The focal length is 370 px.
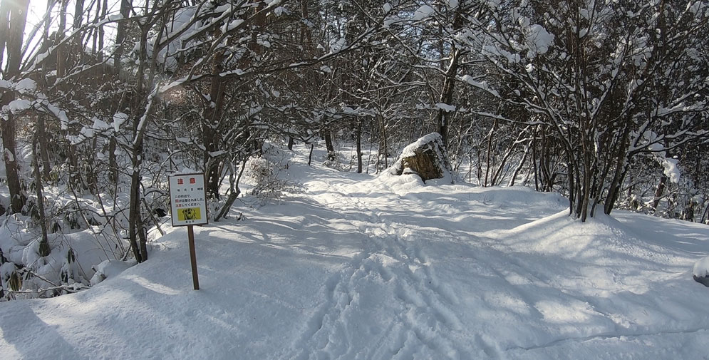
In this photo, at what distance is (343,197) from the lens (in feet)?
32.8

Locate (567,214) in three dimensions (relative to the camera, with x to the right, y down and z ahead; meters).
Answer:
(3.02, 0.50, 5.18)

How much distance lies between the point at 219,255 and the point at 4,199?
271 inches

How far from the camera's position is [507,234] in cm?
549

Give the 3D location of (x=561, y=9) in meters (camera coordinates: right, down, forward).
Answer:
(2.57, -2.11, 4.52)

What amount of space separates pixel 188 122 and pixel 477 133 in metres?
15.2

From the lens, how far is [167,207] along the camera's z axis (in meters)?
7.09

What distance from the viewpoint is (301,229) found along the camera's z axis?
20.6ft

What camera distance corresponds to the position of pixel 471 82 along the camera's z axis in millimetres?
5668

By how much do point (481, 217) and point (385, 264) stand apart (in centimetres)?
275

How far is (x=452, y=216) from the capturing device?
697cm

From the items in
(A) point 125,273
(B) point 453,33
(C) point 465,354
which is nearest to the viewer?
(C) point 465,354

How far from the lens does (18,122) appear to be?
8234 mm

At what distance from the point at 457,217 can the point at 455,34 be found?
10.5ft

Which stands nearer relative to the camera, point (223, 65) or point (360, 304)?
point (360, 304)

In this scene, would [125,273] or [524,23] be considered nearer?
[125,273]

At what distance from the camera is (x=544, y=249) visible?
15.5 feet

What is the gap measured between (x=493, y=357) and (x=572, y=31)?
3984 mm

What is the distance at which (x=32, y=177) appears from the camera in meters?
8.70

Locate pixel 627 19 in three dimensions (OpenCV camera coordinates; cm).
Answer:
(343, -202, 459)

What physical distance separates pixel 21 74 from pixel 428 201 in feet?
23.5

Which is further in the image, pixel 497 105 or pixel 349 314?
pixel 497 105

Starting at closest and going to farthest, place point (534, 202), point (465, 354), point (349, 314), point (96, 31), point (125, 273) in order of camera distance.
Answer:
point (465, 354) < point (349, 314) < point (125, 273) < point (534, 202) < point (96, 31)
